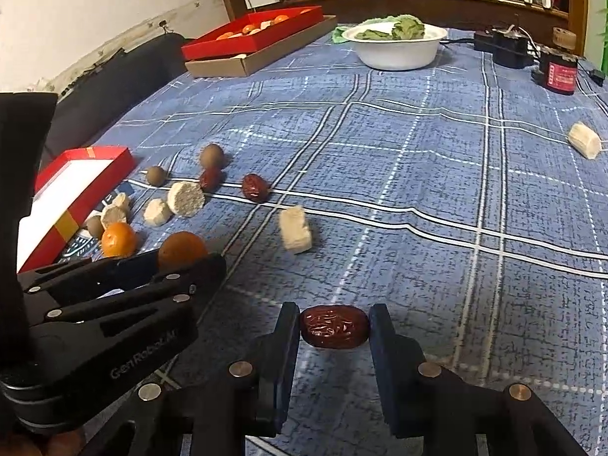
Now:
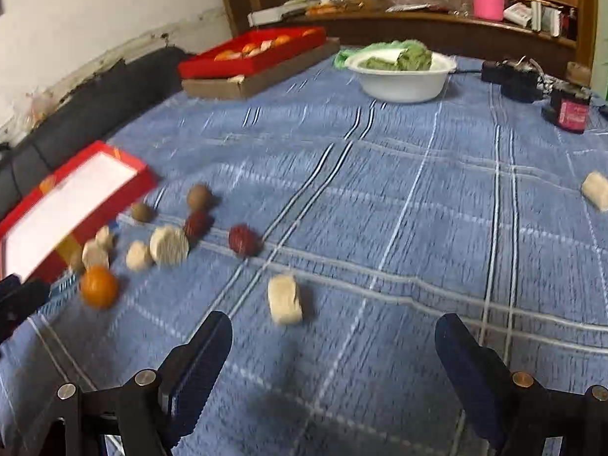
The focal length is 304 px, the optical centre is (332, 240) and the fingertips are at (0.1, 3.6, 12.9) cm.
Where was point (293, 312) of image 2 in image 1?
[304, 239]
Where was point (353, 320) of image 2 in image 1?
[356, 245]
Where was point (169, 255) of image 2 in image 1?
[185, 207]
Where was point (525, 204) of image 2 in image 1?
[513, 150]
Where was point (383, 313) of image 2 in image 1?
[384, 238]
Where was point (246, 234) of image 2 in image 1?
[257, 182]
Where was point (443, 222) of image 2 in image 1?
[436, 165]
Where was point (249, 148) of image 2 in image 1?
[255, 114]
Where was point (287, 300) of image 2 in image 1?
[298, 228]
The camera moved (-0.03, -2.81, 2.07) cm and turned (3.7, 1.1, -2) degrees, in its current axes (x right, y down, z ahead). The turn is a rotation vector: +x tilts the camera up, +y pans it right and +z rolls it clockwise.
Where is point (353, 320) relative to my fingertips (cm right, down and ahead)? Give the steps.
Match in image 1: (356, 245)
Lens distortion: small
Corrected for the turn = (356, 245) rotated by (-3.7, -1.1, 2) degrees = (350, 265)
Disparity in y = 265 - 320 = -55 px
Pixels from centre = 265 - 240 = 25 px
Depth = (focal length · move down - pixels from centre · move ahead) / disparity = (304 · (-2.81) - 25 · 2.07) / (-55) = (-854.24 - 51.75) / (-55) = -905.99 / (-55) = 16.5 cm
Right of the camera = (x - centre x) · depth / focal length = (353 - 332) · 16.5 / 304 = 1.1 cm
Down from the camera = (y - centre y) · depth / focal length = (320 - 240) · 16.5 / 304 = 4.3 cm
Offset = (right, down, depth) - fingertips = (1.1, 4.3, 16.5) - (0.1, 3.6, 12.9) = (1.0, 0.7, 3.6) cm
Between the fingers? no
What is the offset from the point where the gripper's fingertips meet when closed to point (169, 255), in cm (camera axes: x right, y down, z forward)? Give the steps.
Match in image 1: (185, 207)
Lens distortion: too large to triangulate
Depth by eye ≈ 20.2 cm
Right of the camera ≈ -12.1 cm
Down from the camera ≈ 1.1 cm
Offset = (right, down, depth) - fingertips = (-12.1, 1.1, 20.2) - (0.1, 3.6, 12.9) = (-12.2, -2.5, 7.3) cm
Between the fingers? no
